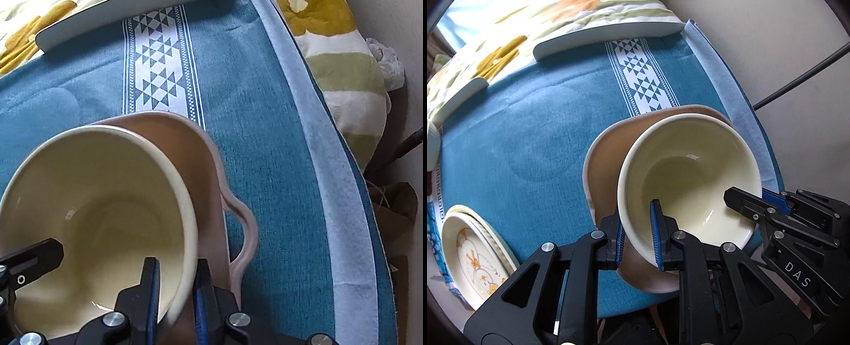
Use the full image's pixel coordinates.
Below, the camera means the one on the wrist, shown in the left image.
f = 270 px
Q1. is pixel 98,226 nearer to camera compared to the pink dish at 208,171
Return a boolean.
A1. false

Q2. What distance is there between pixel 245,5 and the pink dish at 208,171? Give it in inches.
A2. around 8.0 in

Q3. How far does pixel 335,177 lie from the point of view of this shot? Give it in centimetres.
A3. around 15.5 cm

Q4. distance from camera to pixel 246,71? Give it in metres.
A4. around 0.219 m

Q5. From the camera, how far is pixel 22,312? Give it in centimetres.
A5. around 10.1 cm

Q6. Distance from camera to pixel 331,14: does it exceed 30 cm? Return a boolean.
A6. true

